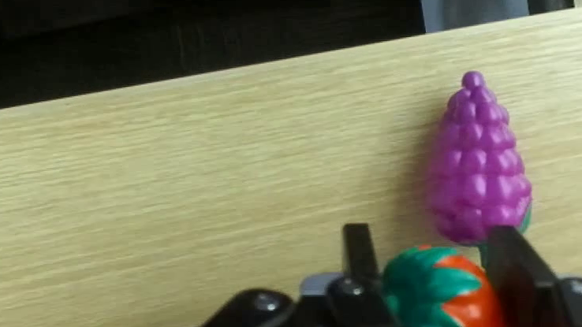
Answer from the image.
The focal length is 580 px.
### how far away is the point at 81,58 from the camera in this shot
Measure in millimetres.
1118mm from the camera.

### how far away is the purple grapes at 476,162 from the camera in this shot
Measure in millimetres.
238mm from the camera.

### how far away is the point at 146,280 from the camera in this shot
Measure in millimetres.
289mm from the camera.

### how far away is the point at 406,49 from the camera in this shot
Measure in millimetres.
279mm from the camera.

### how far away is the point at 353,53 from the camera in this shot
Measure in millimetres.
280mm from the camera.

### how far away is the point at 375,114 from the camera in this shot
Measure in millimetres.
280mm from the camera.

